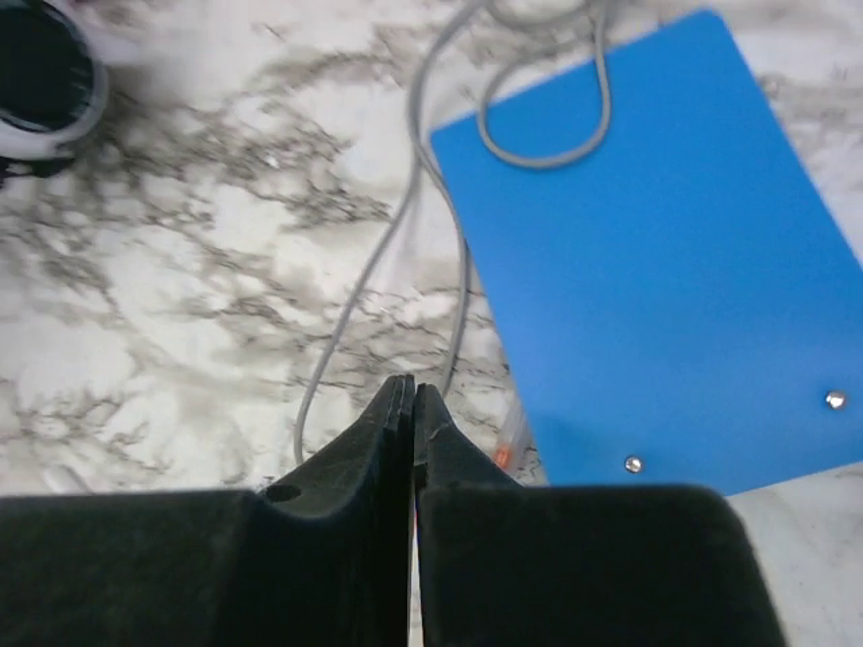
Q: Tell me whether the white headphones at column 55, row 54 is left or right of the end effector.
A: left
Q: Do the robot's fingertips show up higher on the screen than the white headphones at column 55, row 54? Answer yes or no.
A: no
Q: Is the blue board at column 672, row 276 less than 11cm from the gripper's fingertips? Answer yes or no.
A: no
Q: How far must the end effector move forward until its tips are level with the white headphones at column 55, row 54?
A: 209mm
